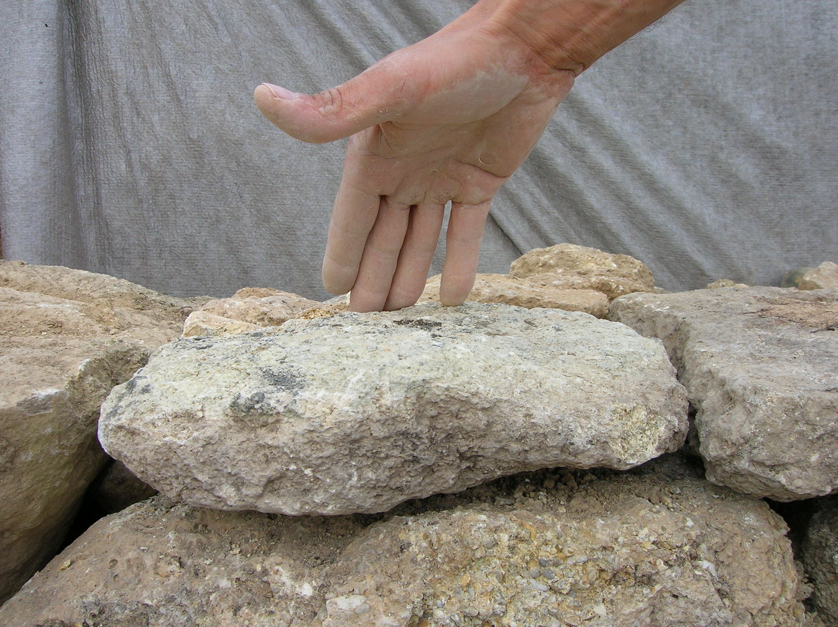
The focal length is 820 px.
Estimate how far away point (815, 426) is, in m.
0.502
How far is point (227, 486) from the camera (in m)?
0.496
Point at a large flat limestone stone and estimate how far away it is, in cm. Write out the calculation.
Location: (392, 408)
Edges: (103, 429), (681, 387)
Span in the image = √((681 - 103)² + (429 - 387)²) = 580 px
True span ≈ 36.0 cm
Distance from the camera = focal length · true span / span in the image = 820 · 36.0 / 580 = 50.9 cm
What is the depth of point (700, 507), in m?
0.546
